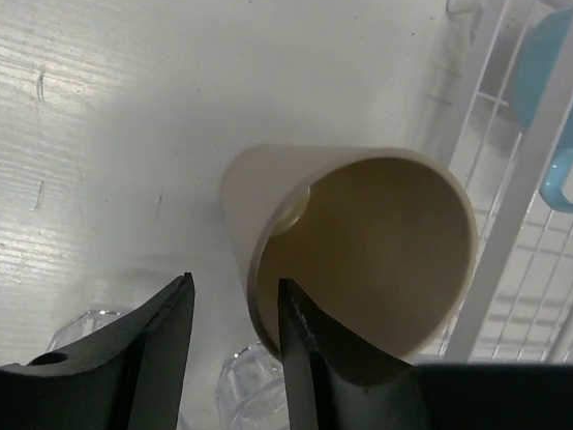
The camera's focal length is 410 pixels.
The dish rack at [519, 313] on the left side of the tool? No.
How far apart sideways are the gripper tips and the light blue cup at [538, 54], and in what direction? Roughly is fine. Right: 16cm.
Give the distance from the end effector fingertips to the tan cup at [370, 227]. Roughly is fine. 8cm.
Question for the scene: gripper goes 4cm ahead in its facing direction — is the dish rack still beyond it? Yes.
